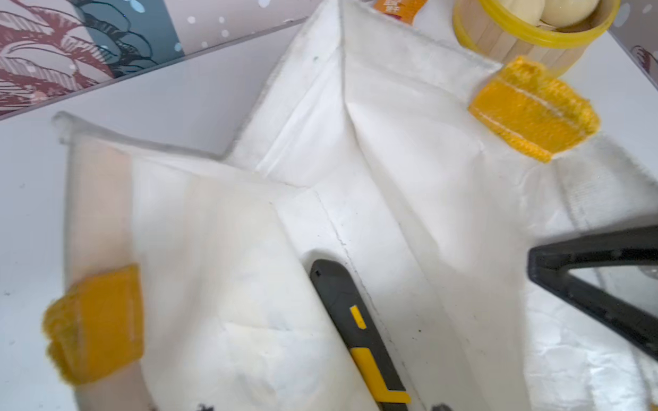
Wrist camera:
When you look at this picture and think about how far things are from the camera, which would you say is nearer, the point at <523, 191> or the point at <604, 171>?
the point at <604, 171>
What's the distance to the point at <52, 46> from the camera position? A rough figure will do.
0.38m
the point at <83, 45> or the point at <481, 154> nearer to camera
the point at <481, 154>
